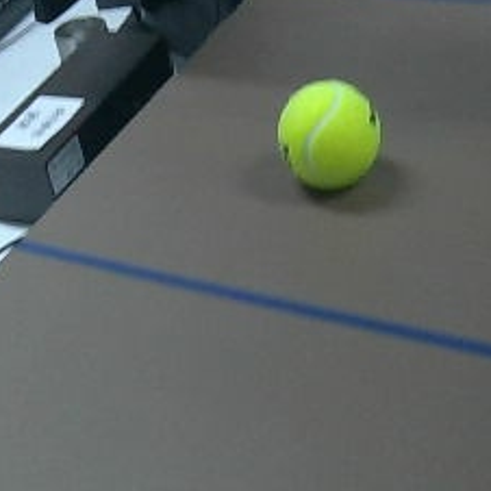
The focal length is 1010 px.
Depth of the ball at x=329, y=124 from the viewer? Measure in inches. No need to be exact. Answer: Around 25 in.
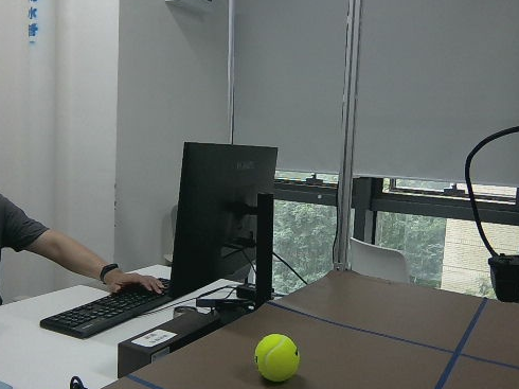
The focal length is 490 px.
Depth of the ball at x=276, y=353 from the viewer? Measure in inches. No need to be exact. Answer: Around 28 in.
